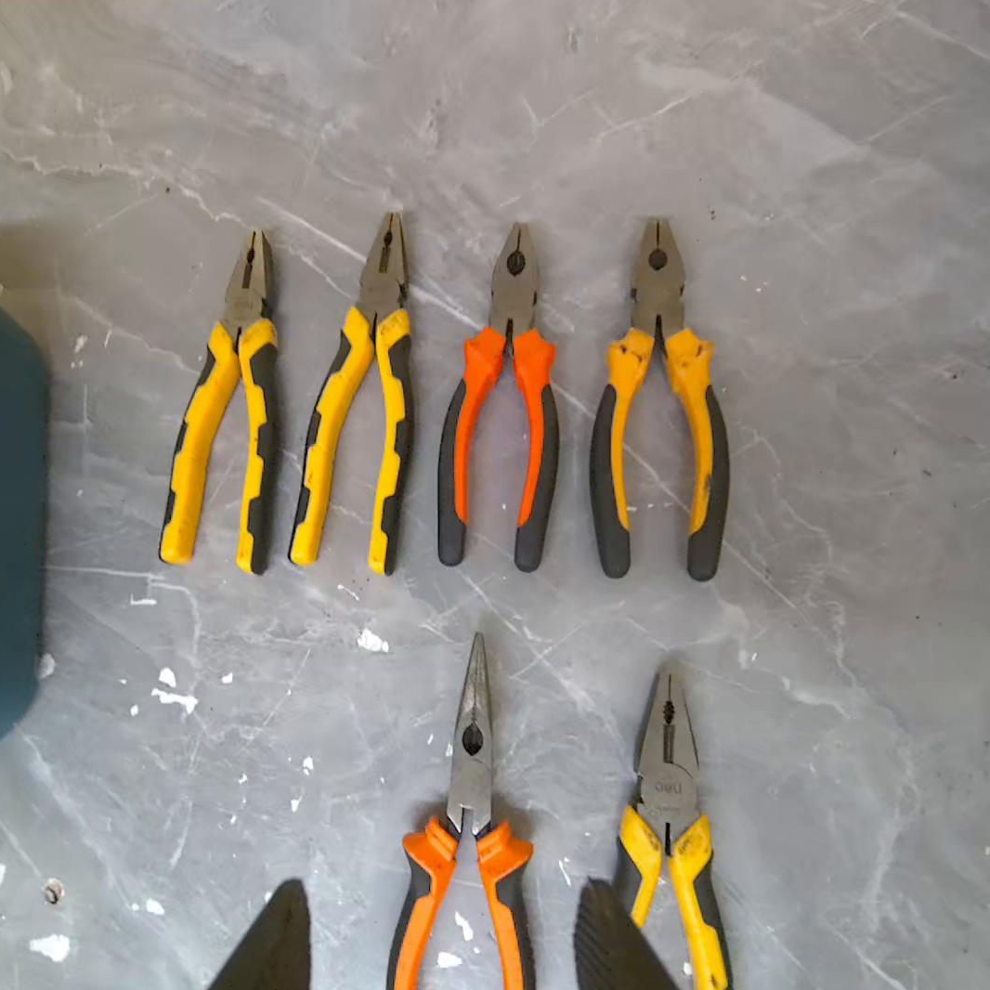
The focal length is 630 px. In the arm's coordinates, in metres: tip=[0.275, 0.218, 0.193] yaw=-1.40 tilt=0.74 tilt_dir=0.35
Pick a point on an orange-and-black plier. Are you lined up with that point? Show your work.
Orange-and-black plier: at (432, 847)
Going straight down, the gripper lands at: (498, 803)
Gap right in the image ≈ -0.025 m
Gap up in the image ≈ -0.015 m
Image right, in the arm's axes = (cos(yaw), sin(yaw)) = (cos(-1.40), sin(-1.40)) = (0.170, -0.985)
Image up, in the arm's axes = (-sin(yaw), cos(yaw)) = (0.985, 0.170)
Move = gap right × image right + gap up × image up = -0.025 × (0.170, -0.985) + (-0.015) × (0.985, 0.170) = (-0.019, 0.022) m
Target = tip + move = (0.275, 0.218) + (-0.019, 0.022) = (0.256, 0.240) m
Length of the move = √((-0.019)² + 0.022²) = 0.029 m
Lined up (within 0.02 m)? 0.029 ≥ 0.02, so no
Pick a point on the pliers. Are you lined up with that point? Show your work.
Pliers: at (513, 332)
Going straight down, the gripper lands at: (498, 803)
Gap right in the image ≈ 0.012 m
Gap up in the image ≈ 0.206 m
Image right, in the arm's axes = (cos(yaw), sin(yaw)) = (cos(-1.40), sin(-1.40)) = (0.170, -0.985)
Image up, in the arm's axes = (-sin(yaw), cos(yaw)) = (0.985, 0.170)
Move = gap right × image right + gap up × image up = 0.012 × (0.170, -0.985) + 0.206 × (0.985, 0.170) = (0.205, 0.023) m
Target = tip + move = (0.275, 0.218) + (0.205, 0.023) = (0.480, 0.241) m
Length of the move = √(0.205² + 0.023²) = 0.206 m
Lined up (within 0.02 m)? 0.206 ≥ 0.02, so no
